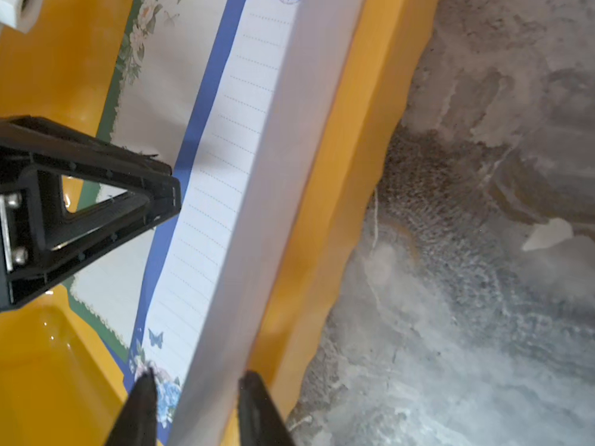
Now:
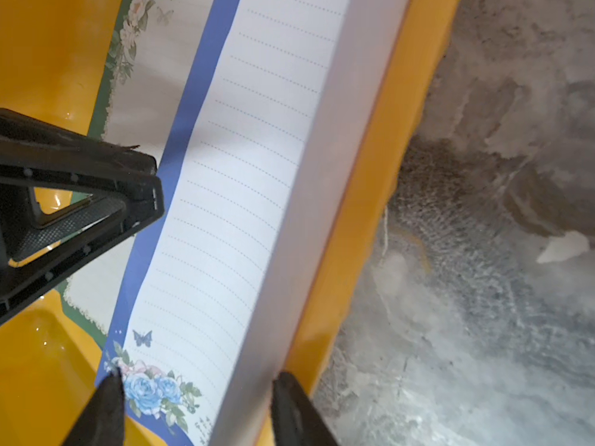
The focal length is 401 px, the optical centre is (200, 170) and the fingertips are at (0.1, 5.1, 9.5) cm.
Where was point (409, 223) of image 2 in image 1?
[398, 214]
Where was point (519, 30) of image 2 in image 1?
[502, 21]
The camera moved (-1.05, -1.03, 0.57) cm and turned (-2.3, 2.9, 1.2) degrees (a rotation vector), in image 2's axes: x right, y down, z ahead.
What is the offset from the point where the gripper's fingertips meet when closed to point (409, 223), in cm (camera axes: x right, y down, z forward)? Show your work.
Match in image 1: (398, 214)
Lens distortion: small
With the camera's turn undone = (398, 214) rotated by (2.3, -2.9, -1.2) degrees = (373, 193)
Shift in x = 373 - 409 = -36 px
Pixels from centre = 373 - 200 = 173 px
Depth = (focal length * move right - pixels from centre * move ahead) / shift = (401 * (-1.05) - 173 * 0.57) / (-36) = (-421.05 - 98.61) / (-36) = -519.66 / (-36) = 14.4 cm
Right of the camera = (x - centre x) * depth / focal length = (409 - 200) * 14.4 / 401 = 7.5 cm
Down from the camera = (y - centre y) * depth / focal length = (223 - 170) * 14.4 / 401 = 1.9 cm
From the fingertips = (right, down, depth) - fingertips = (7.5, 1.9, 14.4) - (0.1, 5.1, 9.5) = (7.4, -3.2, 4.9) cm
Would the fingertips close on that exact spot? no
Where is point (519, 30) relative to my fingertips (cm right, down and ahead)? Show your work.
Match in image 1: (502, 21)
Lens distortion: small
With the camera's turn undone = (502, 21) rotated by (2.3, -2.9, -1.2) degrees = (473, 2)
Shift in x = 473 - 519 = -46 px
Pixels from centre = 473 - 200 = 273 px
Depth = (focal length * move right - pixels from centre * move ahead) / shift = (401 * (-1.05) - 273 * 0.57) / (-46) = (-421.05 - 155.61) / (-46) = -576.66 / (-46) = 12.5 cm
Right of the camera ≈ 10.0 cm
Down from the camera ≈ -4.1 cm
From the fingertips = (right, down, depth) - fingertips = (10.0, -4.1, 12.5) - (0.1, 5.1, 9.5) = (9.9, -9.2, 3.0) cm
Would the fingertips close on that exact spot? no
